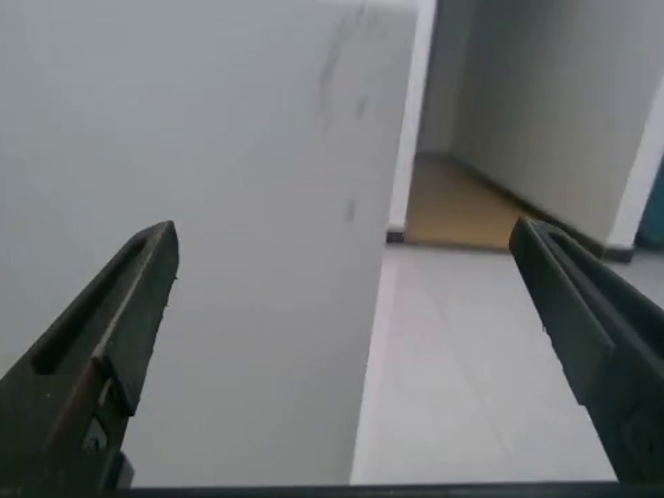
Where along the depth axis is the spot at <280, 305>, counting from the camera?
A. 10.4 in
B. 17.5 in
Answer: B
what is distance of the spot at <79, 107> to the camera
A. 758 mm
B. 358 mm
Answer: B
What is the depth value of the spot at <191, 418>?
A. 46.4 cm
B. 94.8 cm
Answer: A
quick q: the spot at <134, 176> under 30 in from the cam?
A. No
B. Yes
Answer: B
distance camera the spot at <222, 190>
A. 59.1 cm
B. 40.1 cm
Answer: B
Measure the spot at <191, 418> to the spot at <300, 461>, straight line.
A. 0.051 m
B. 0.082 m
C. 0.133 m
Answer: C
